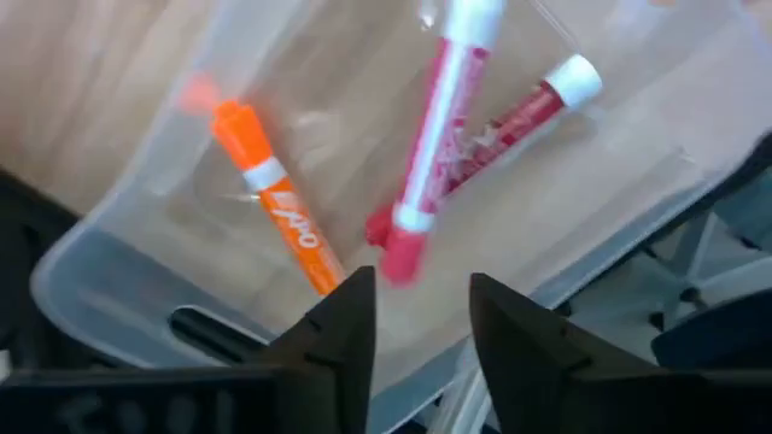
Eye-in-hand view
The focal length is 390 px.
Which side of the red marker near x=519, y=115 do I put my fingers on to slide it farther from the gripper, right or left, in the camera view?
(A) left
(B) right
A

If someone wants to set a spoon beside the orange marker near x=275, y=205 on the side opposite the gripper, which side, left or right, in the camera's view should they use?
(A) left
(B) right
A

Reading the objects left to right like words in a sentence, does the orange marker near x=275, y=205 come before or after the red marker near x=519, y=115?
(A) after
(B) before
B

